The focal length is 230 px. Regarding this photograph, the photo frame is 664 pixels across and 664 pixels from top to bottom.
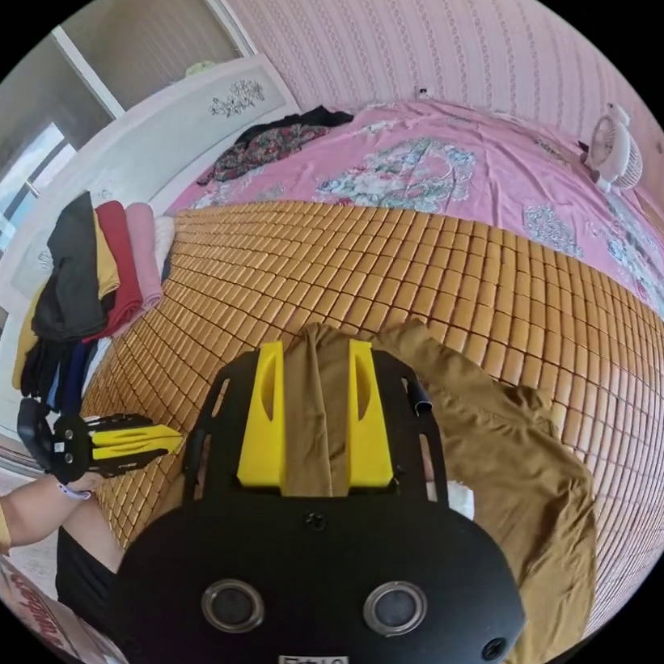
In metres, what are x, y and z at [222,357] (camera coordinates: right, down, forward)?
(-0.146, 0.033, 0.281)

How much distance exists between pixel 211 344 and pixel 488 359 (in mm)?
344

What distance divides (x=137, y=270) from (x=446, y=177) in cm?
63.5

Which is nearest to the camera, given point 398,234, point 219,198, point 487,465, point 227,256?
point 487,465

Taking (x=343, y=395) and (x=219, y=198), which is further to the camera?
(x=219, y=198)

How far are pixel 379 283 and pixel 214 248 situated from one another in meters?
0.357

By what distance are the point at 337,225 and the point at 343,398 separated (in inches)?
10.64

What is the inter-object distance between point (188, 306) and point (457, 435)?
17.06 inches

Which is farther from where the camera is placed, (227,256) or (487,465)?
(227,256)

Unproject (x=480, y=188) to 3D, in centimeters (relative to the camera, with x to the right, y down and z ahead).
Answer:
(27.1, -25.8, 31.3)

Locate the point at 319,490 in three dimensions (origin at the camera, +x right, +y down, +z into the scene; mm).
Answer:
(-10, 148, 181)

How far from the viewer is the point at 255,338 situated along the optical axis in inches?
11.03

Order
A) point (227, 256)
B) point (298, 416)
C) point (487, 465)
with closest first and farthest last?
point (487, 465) → point (298, 416) → point (227, 256)

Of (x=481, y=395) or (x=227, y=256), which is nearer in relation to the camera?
(x=481, y=395)

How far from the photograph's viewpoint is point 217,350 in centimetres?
28.8

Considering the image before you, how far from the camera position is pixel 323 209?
1.246 feet

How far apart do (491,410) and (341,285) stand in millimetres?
219

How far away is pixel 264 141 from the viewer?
600 mm

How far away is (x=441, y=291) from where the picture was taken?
243 millimetres

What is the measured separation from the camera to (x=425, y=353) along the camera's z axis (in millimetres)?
217

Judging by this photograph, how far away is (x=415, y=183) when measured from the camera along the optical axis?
0.361 metres

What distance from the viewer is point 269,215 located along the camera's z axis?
418mm

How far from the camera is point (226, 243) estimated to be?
0.413 m
